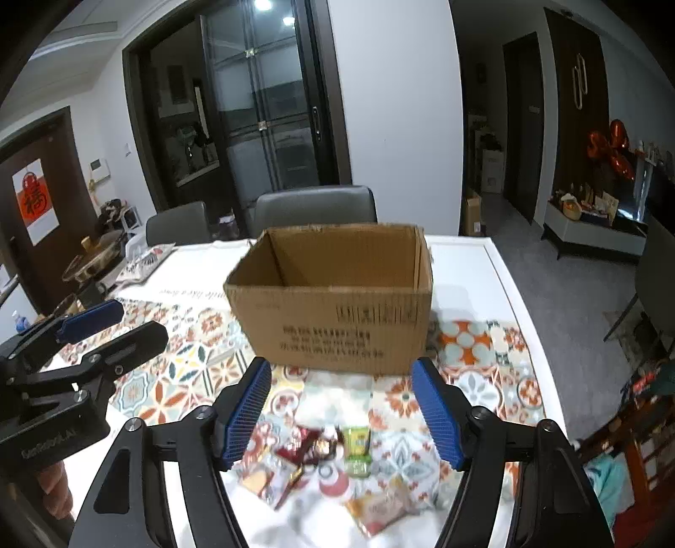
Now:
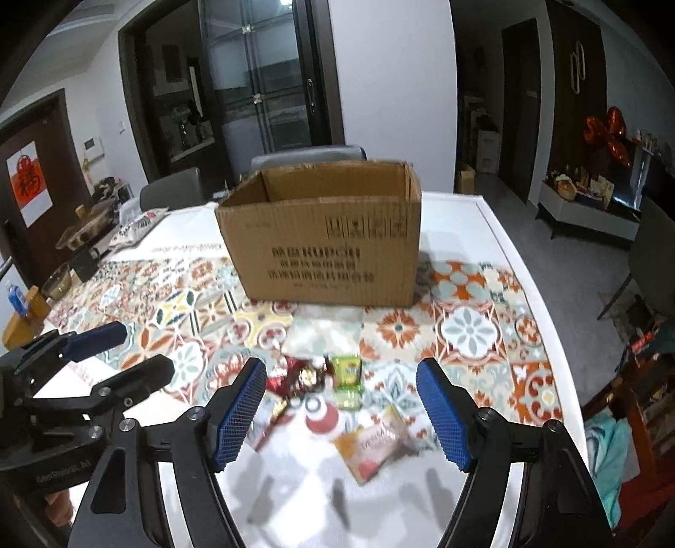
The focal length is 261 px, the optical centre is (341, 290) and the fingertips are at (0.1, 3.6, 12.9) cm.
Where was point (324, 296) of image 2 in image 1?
[334, 365]
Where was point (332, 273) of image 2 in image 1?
[342, 350]
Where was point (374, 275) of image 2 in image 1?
[383, 352]
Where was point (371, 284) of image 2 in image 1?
[380, 359]
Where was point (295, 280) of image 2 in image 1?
[307, 352]
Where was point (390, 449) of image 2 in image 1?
[394, 515]
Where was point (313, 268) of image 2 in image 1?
[323, 345]
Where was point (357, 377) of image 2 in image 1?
[365, 448]
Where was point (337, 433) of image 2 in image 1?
[347, 496]
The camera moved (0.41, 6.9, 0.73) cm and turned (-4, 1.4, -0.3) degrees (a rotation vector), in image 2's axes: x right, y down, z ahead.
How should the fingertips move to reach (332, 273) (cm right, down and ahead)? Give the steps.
In image 1: (342, 350)
Lens distortion: small
Corrected for the turn = (342, 350) rotated by (4, -1.4, 0.3) degrees = (335, 331)
Disparity in y = 331 - 273 = 58 px
Pixels from centre = 331 - 290 = 41 px
Depth = (focal length * move down - pixels from centre * move ahead) / disparity = (261 * 6.9 - 41 * 0.73) / 58 = (1800.9 - 29.93) / 58 = 1770.97 / 58 = 30.5 cm
Right of the camera = (x - centre x) * depth / focal length = (332 - 341) * 30.5 / 261 = -1.1 cm
Down from the camera = (y - centre y) * depth / focal length = (273 - 290) * 30.5 / 261 = -2.0 cm
Offset = (right, down, depth) - fingertips = (-1.1, -2.0, 30.5) - (0.1, 3.6, 12.9) = (-1.2, -5.6, 17.6) cm
If I closed now, would that point be between the fingertips? no
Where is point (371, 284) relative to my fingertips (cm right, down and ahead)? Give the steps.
In image 1: (380, 359)
Lens distortion: small
Corrected for the turn = (380, 359) rotated by (4, -1.4, 0.3) degrees = (373, 340)
Disparity in y = 340 - 284 = 56 px
Pixels from centre = 340 - 290 = 50 px
Depth = (focal length * move down - pixels from centre * move ahead) / disparity = (261 * 6.9 - 50 * 0.73) / 56 = (1800.9 - 36.5) / 56 = 1764.4 / 56 = 31.5 cm
Right of the camera = (x - centre x) * depth / focal length = (371 - 341) * 31.5 / 261 = 3.6 cm
Down from the camera = (y - centre y) * depth / focal length = (284 - 290) * 31.5 / 261 = -0.7 cm
Offset = (right, down, depth) - fingertips = (3.6, -0.7, 31.5) - (0.1, 3.6, 12.9) = (3.5, -4.3, 18.6) cm
If I closed now, would that point be between the fingertips? no
